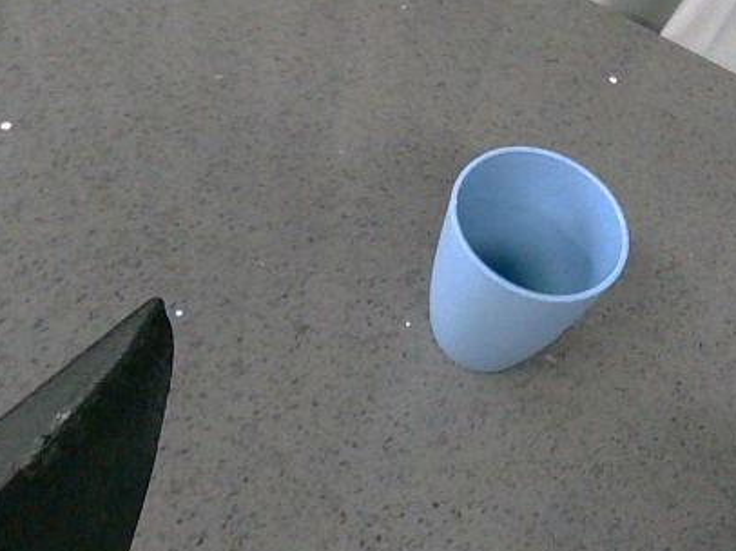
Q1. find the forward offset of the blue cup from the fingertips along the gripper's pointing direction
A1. about 21 centimetres

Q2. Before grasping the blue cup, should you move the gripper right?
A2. yes

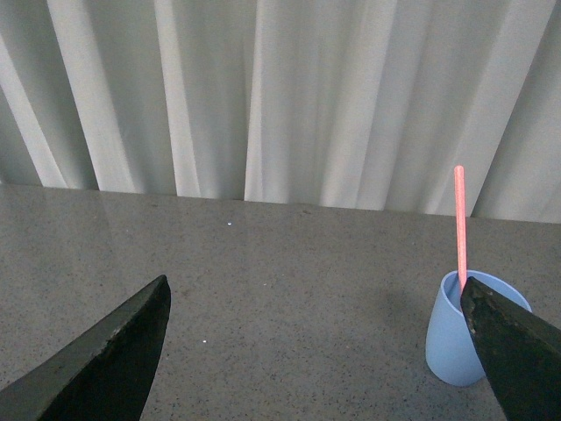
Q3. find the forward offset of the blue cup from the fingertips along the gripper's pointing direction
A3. about 15 centimetres

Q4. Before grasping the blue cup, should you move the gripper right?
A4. yes

